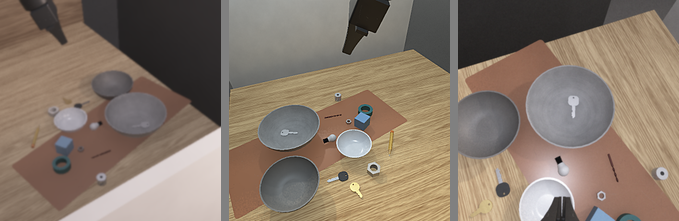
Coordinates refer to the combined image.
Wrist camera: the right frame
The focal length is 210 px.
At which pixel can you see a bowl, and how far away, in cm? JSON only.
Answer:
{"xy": [541, 199], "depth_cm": 40.7}

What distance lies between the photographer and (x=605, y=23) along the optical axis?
1666mm

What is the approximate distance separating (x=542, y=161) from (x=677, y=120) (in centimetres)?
32.5

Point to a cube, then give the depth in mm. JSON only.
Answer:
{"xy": [598, 216], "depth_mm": 375}

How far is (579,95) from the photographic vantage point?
48.8cm

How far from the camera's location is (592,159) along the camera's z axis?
17.53 inches

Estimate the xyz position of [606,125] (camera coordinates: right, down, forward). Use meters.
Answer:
(0.077, 0.031, 0.423)

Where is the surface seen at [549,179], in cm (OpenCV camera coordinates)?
(-3.7, 13.2, 39.8)

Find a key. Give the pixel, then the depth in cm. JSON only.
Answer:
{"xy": [501, 185], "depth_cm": 41.1}

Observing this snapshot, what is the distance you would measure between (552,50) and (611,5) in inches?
57.50

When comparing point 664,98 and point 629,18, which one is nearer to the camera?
point 664,98

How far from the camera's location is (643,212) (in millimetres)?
418

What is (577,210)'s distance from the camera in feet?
1.342

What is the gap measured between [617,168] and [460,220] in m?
0.320

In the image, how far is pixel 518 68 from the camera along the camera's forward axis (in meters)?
0.506

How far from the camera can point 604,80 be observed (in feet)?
1.688

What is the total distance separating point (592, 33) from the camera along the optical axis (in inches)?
22.07

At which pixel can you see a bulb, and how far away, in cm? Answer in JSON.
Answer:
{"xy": [562, 167], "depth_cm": 41.4}

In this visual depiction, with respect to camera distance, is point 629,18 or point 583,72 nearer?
point 583,72

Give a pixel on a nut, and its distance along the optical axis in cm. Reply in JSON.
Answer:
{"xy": [603, 197], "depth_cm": 41.5}

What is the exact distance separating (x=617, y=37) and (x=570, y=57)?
14.4 cm

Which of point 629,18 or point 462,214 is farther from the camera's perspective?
point 629,18
